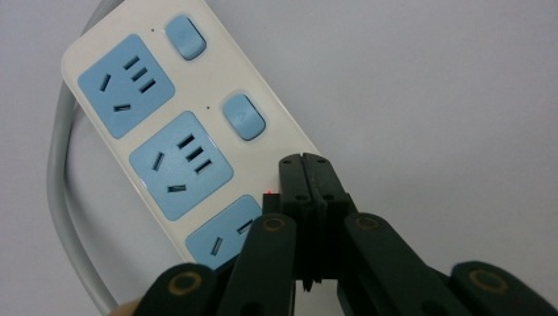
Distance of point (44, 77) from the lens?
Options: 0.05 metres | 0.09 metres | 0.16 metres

0.16 metres

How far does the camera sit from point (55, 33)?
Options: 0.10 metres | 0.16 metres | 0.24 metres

0.16 metres

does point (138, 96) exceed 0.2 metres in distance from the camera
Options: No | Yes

No

